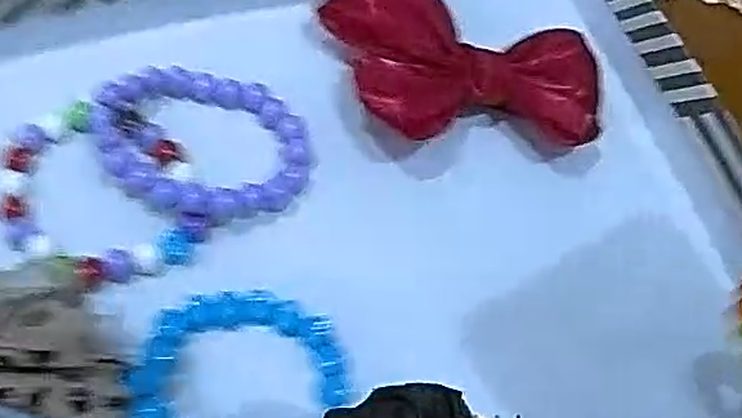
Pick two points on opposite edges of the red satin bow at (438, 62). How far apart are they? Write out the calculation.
Real size ≈ 10.6 cm
Endpoints: (318, 12), (597, 128)
Size in pixels = sqrt((597 - 318)^2 + (128 - 12)^2) = 302 px
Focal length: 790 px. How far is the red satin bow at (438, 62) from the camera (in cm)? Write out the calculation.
Depth = focal length * real size / size in pixels = 790 * 10.6 / 302 = 27.7 cm
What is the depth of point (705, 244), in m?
0.274
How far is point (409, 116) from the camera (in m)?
0.249
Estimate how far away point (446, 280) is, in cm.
25.0
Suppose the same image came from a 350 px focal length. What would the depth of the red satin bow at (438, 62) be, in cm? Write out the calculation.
Depth = focal length * real size / size in pixels = 350 * 10.6 / 302 = 12.3 cm
